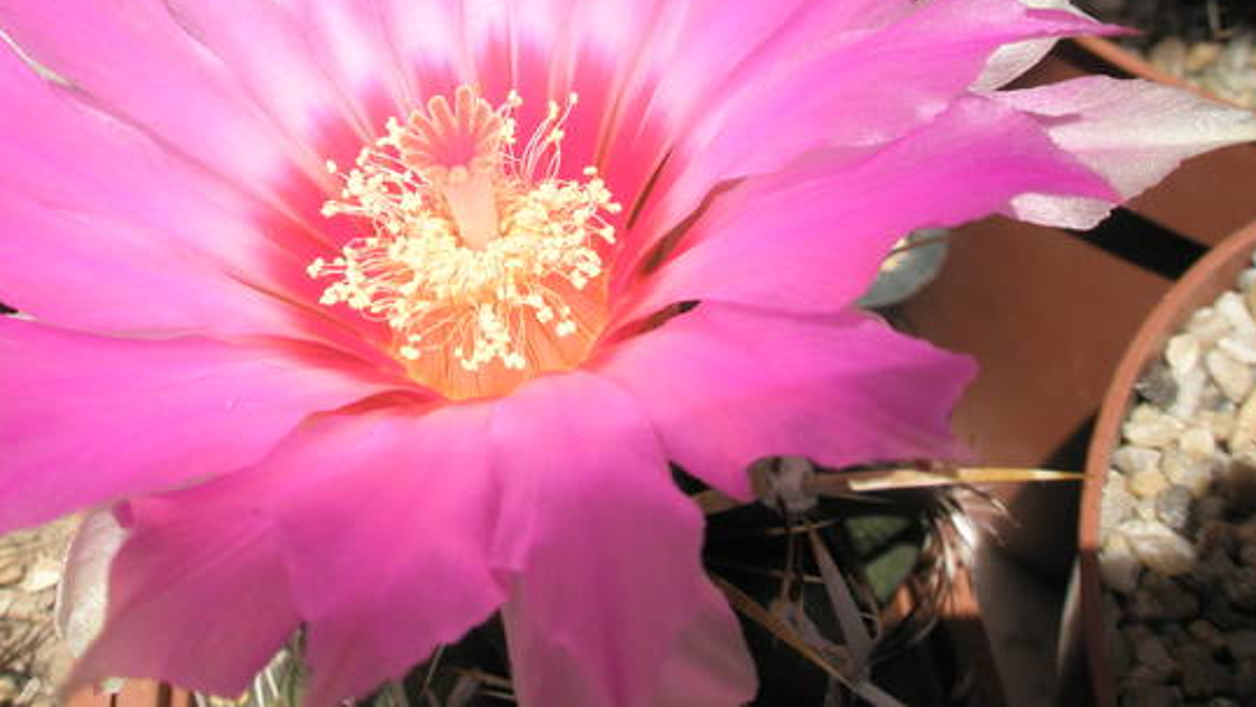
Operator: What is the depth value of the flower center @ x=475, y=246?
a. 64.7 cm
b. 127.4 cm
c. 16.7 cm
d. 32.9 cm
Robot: c.
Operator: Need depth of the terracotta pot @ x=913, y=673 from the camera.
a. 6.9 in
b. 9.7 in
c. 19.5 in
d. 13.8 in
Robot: a.
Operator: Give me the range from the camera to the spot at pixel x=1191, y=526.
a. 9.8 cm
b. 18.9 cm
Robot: b.
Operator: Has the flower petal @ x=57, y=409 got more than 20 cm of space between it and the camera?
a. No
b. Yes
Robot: a.
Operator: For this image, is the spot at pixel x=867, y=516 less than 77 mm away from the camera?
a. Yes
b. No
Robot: b.
